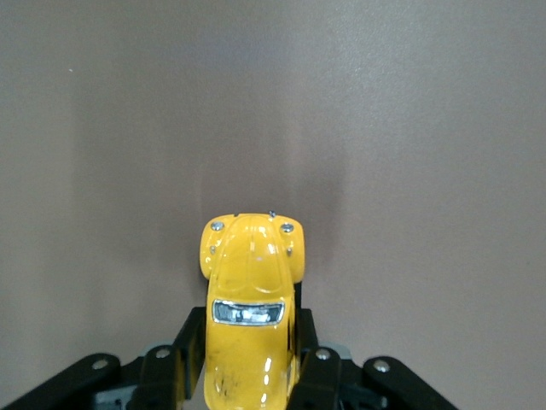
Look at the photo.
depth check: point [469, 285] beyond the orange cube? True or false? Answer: No orange cube in view.
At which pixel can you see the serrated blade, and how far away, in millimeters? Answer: Can't see any serrated blade.
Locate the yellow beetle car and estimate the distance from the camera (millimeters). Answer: [249, 300], 130 mm
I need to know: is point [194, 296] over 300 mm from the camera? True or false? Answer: False.
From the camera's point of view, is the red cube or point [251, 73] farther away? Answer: Not in frame.
